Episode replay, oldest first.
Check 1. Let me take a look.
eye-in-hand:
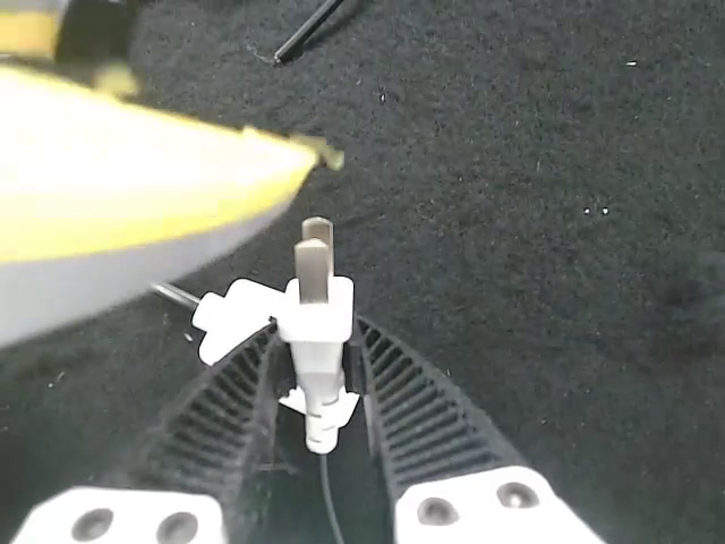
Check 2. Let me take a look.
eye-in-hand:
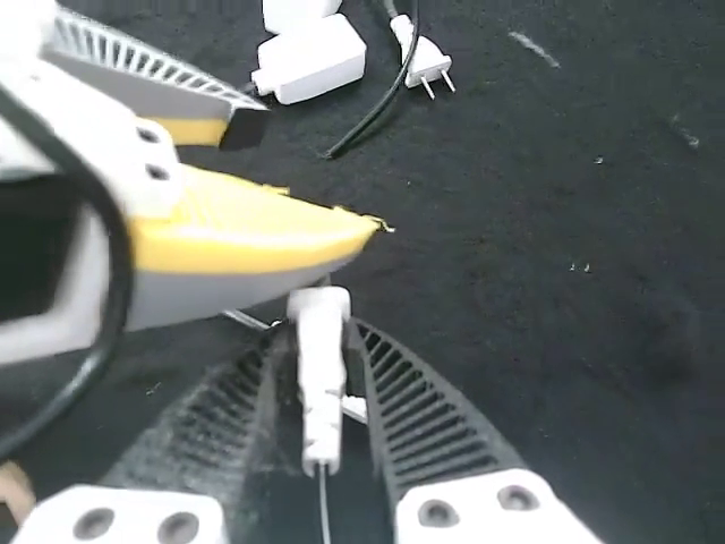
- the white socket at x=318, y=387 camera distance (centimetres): 11.3
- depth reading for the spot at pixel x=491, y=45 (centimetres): 28.9
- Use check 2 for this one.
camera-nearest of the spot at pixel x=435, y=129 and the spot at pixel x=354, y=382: spot at pixel x=354, y=382
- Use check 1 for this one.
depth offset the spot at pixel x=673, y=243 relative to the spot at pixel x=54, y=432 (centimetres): 2.7
